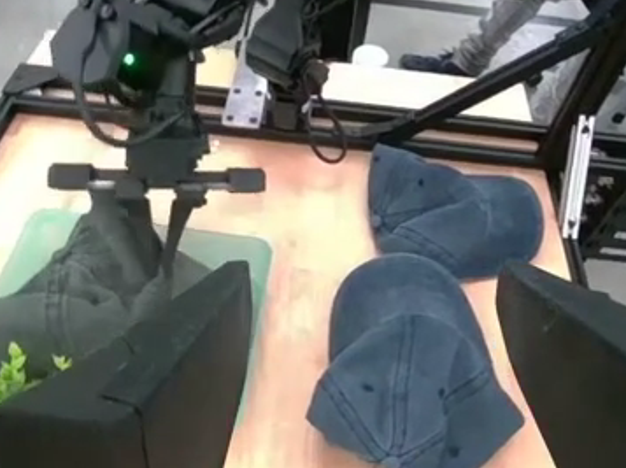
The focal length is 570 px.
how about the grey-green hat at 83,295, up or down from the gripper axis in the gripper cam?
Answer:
down
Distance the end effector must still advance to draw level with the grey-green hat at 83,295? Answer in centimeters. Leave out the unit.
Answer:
30.5
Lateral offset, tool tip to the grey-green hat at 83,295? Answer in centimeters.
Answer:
left: 20.0
